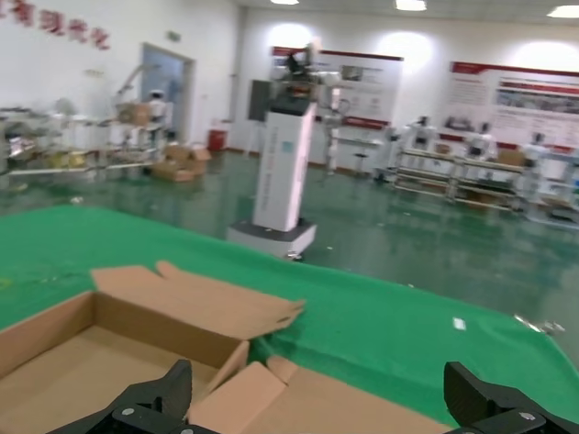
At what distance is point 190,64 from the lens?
249.64 inches

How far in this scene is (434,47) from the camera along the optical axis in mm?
6068

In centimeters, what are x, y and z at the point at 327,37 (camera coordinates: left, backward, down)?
(-68.2, -652.1, -326.4)

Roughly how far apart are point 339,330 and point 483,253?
3598 mm

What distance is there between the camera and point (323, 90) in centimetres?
266.5

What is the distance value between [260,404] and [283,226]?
223.9 centimetres

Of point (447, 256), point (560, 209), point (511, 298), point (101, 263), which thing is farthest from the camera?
point (560, 209)

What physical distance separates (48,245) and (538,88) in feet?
23.127

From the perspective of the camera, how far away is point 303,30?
6.616 m

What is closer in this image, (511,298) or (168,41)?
(511,298)

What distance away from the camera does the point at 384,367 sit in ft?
1.673

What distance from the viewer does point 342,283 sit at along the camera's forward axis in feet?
2.479

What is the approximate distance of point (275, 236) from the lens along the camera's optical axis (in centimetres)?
249.6

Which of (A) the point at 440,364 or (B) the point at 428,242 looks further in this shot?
(B) the point at 428,242

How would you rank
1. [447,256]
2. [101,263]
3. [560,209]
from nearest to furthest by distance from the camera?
1. [101,263]
2. [447,256]
3. [560,209]

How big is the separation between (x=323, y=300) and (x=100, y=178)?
15.020ft

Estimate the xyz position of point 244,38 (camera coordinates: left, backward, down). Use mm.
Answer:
(868, -6926, -3448)

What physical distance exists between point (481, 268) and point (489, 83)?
4097 millimetres

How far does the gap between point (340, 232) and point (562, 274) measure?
213.8 centimetres

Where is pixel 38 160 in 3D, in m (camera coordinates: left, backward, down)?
(2.832, -4.015, -0.640)

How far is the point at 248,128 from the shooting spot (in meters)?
7.161

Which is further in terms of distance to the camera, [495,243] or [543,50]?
[543,50]

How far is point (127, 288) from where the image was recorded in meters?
0.544
